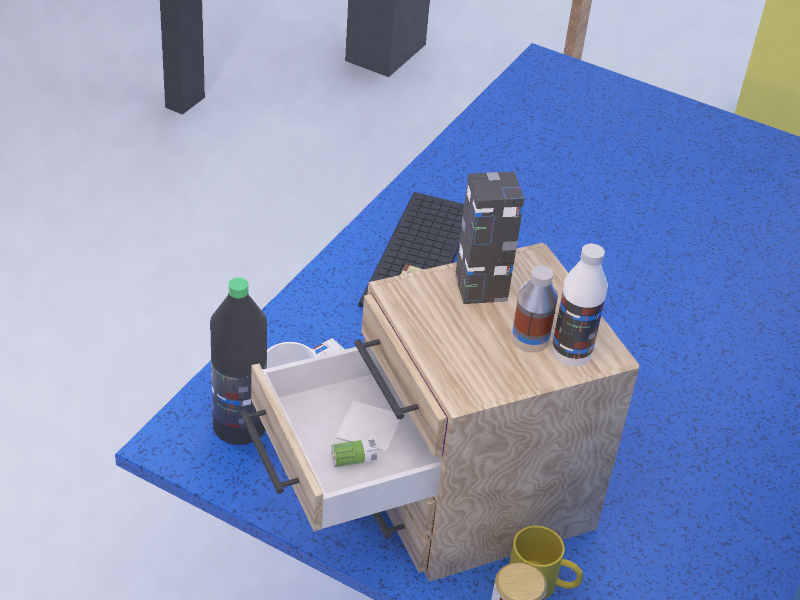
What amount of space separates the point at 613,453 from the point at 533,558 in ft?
0.689

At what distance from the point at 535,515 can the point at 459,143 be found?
3.561 ft

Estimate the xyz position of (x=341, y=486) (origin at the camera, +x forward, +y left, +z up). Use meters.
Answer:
(1.944, 0.083, -0.265)

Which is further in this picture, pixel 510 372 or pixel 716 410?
pixel 716 410

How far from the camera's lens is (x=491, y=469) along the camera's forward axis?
6.348 ft

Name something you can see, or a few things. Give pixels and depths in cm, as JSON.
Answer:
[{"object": "box", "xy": [489, 237], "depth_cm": 191.7}, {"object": "battery", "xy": [353, 452], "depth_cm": 195.5}]

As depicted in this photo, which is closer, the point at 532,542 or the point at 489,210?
the point at 489,210

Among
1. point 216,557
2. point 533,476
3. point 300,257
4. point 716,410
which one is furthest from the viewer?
point 300,257

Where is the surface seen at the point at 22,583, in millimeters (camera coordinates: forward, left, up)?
(2998, 827, -621)

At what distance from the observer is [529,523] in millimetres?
2067

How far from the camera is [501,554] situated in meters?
2.092

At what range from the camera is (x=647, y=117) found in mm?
3046

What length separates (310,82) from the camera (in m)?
4.567

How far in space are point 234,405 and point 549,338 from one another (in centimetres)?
54.4

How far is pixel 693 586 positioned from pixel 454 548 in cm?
37.8

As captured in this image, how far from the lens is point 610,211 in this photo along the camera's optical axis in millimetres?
2778

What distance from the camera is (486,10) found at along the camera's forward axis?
5.007 metres

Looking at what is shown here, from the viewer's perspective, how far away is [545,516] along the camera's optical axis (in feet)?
6.799
